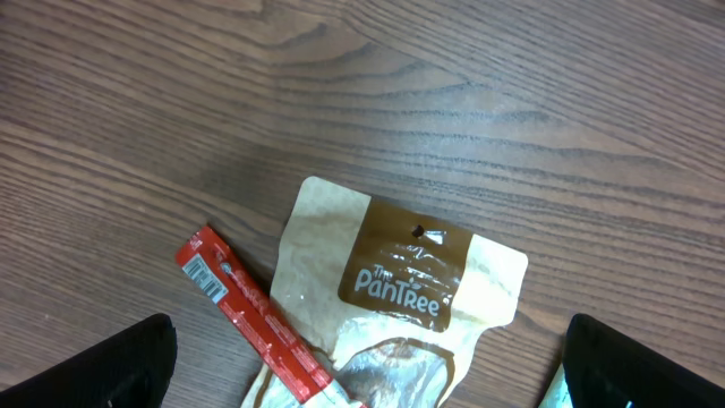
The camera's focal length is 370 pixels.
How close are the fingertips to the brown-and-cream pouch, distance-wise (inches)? I'd put it at 5.0in.
